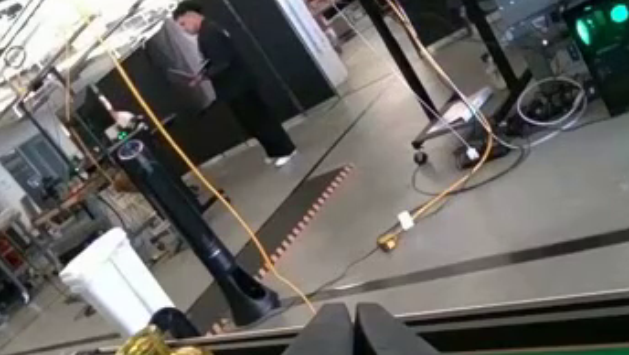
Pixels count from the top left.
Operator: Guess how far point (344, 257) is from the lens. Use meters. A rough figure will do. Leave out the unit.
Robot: 2.7
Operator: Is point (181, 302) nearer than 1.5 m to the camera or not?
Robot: No
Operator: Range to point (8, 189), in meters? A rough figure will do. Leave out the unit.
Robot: 4.8
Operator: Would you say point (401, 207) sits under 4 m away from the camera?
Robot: Yes
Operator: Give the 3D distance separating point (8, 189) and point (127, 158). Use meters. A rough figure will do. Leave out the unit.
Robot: 2.8
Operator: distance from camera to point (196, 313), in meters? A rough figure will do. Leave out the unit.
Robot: 3.1
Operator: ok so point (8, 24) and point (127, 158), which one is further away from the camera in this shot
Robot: point (8, 24)
